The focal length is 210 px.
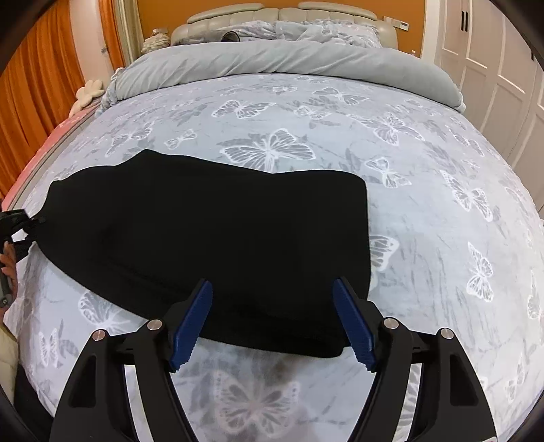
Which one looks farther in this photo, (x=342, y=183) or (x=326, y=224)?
(x=342, y=183)

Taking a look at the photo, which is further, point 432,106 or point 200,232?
point 432,106

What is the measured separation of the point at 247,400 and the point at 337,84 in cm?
75.9

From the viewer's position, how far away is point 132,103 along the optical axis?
656 mm

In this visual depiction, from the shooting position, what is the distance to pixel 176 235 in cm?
19.9

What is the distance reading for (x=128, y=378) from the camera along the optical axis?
12.3 centimetres

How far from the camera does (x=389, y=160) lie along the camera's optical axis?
27.8cm

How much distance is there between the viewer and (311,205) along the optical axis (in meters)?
0.209

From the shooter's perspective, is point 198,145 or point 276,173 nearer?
point 276,173

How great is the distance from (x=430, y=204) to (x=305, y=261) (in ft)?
0.646

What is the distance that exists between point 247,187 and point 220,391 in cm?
20.1

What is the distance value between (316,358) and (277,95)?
21.48 inches

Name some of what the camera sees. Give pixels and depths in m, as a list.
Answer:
- black knit pants [218, 238]: 0.195 m
- pale blue butterfly-print bedspread [425, 204]: 0.224 m

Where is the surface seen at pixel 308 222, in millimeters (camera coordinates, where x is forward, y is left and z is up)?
(198, -33, 6)

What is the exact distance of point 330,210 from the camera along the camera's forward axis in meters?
0.205

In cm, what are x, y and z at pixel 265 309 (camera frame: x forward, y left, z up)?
(15.7, 0.7, -6.3)

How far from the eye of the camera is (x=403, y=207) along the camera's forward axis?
0.732 feet

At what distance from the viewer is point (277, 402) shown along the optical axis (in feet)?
0.394
